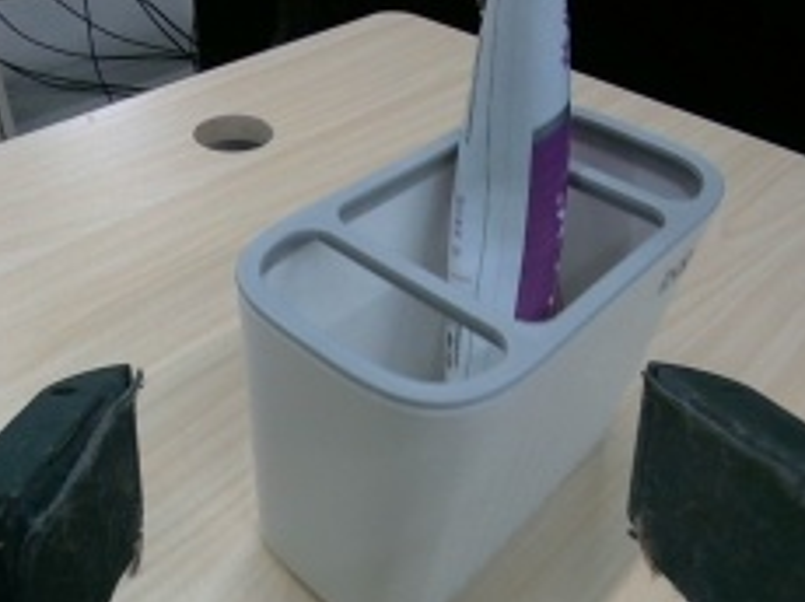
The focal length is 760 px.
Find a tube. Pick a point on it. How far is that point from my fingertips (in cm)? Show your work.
Where the fingertips would meet: at (394, 407), depth: about 11.4 cm
Tube: at (516, 96), depth: about 20.8 cm
Forward = object depth - fingertip depth = 20.8 - 11.4 = 9.4 cm
Right of the fingertips: about 4.2 cm
Down from the fingertips: about -7.9 cm
Total distance = sqrt(forward^2 + right^2 + down^2) = sqrt(9.4^2 + 4.2^2 + (-7.9)^2) = 13.0 cm
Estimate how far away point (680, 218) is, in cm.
21.1
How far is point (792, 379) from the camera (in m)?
0.33
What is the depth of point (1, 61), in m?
1.90
